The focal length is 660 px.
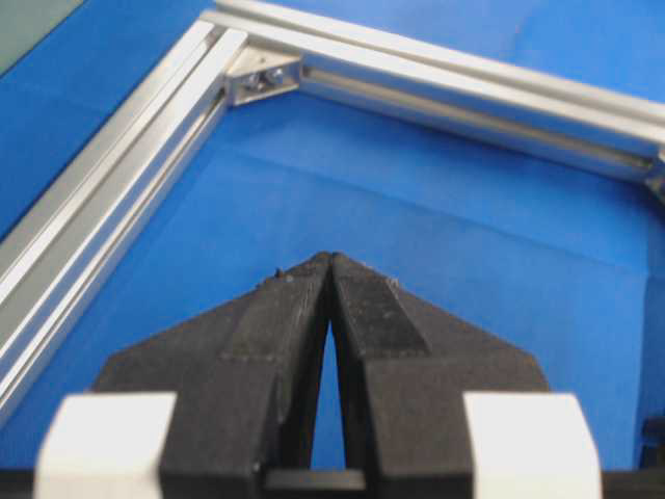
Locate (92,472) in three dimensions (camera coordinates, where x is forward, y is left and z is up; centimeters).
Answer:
(6.2, 2.1, -2.1)

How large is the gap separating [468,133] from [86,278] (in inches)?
8.24

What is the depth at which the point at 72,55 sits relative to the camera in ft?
1.287

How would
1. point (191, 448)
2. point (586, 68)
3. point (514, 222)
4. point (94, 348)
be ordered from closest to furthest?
1. point (191, 448)
2. point (94, 348)
3. point (514, 222)
4. point (586, 68)

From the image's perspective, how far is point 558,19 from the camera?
0.458m

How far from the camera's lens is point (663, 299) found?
297 mm

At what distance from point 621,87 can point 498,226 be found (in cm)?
16.0

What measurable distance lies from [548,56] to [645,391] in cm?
24.3

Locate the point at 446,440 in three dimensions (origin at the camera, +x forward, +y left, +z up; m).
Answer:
(0.064, -0.012, -0.019)

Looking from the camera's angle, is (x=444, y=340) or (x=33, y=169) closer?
(x=444, y=340)

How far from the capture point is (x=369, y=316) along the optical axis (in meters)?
0.096

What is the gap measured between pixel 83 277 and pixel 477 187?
0.635ft

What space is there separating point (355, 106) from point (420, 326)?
0.297 m

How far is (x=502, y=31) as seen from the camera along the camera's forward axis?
44.3 centimetres

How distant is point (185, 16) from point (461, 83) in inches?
7.51

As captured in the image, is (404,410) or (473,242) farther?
(473,242)

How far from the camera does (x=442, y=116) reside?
35.8 cm

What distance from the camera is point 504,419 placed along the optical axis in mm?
67

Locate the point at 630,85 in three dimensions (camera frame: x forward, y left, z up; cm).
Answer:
(41.0, -19.3, 9.9)

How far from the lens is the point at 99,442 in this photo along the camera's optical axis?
6.4 centimetres

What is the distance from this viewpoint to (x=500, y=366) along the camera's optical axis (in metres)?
0.074

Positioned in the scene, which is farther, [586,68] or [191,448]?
[586,68]

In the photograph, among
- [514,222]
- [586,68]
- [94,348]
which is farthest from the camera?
[586,68]
